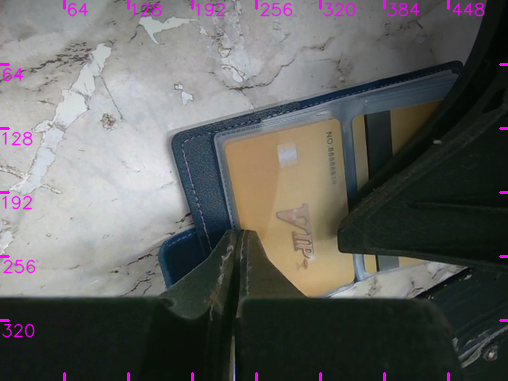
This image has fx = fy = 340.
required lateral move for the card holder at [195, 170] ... Left
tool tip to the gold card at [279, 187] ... 2.8 cm
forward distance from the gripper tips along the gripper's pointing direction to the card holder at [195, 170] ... 1.7 cm
